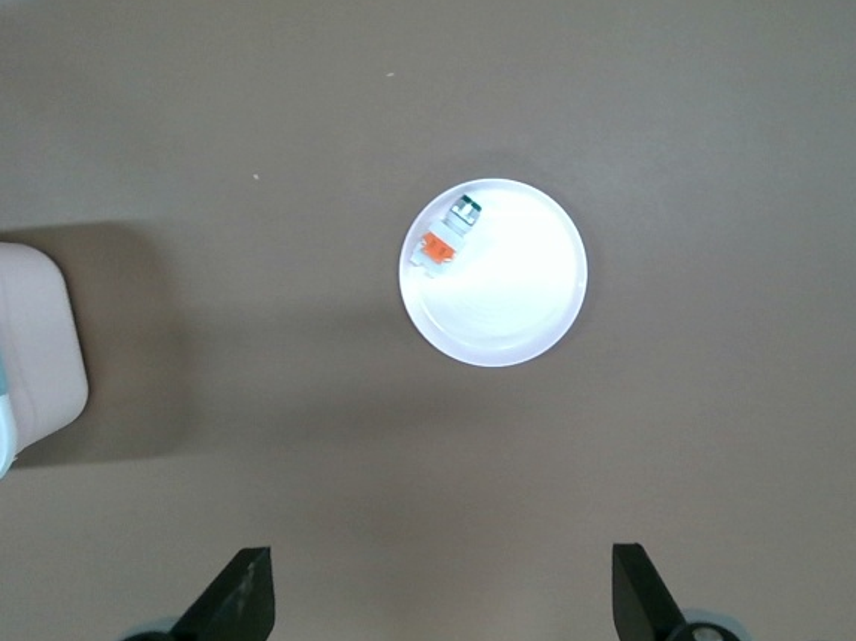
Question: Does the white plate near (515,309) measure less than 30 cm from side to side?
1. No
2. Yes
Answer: 2

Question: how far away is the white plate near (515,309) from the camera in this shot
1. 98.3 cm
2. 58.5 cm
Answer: 2

